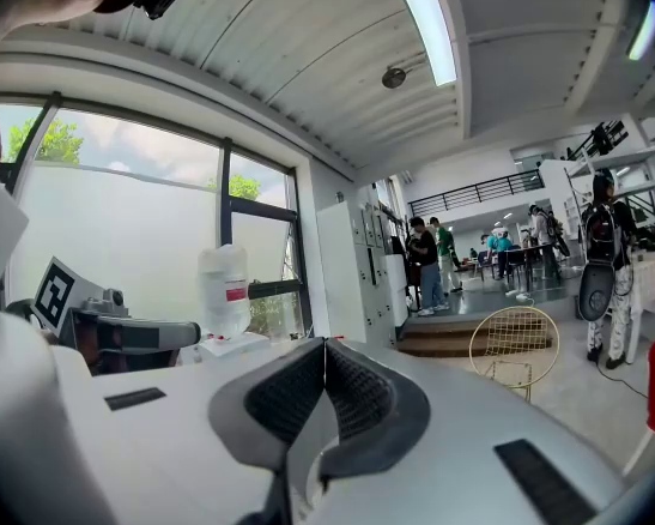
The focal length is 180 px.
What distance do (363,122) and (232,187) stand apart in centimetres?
170.1

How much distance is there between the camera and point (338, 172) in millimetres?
2574

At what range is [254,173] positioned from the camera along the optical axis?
1791 mm

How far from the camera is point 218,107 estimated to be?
1.113 m

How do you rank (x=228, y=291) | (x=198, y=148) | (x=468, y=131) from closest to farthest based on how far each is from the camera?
1. (x=228, y=291)
2. (x=198, y=148)
3. (x=468, y=131)

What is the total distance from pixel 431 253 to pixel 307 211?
200.4cm

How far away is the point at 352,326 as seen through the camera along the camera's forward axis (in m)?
1.720

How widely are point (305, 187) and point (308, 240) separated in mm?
647

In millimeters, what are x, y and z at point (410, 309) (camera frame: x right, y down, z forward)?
(1411, 821, 2918)

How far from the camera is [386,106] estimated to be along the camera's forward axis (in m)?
1.576

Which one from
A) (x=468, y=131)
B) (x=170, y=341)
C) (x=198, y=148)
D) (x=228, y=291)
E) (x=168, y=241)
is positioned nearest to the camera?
(x=170, y=341)

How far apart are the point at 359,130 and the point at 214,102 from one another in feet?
5.520

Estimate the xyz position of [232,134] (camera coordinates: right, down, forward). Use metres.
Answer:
(-0.933, -1.243, 1.419)

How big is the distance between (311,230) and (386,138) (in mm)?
1711

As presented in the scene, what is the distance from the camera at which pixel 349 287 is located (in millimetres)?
1745

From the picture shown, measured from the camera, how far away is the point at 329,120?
1763 mm

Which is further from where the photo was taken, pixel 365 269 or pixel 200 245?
pixel 365 269

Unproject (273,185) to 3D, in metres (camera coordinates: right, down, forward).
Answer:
(-0.646, -0.919, 2.004)

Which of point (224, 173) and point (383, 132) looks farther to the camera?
point (383, 132)

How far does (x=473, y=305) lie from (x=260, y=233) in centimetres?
328.3

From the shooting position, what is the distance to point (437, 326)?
217.5 centimetres

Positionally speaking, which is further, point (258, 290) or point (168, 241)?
point (258, 290)

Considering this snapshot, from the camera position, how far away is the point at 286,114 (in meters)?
1.587
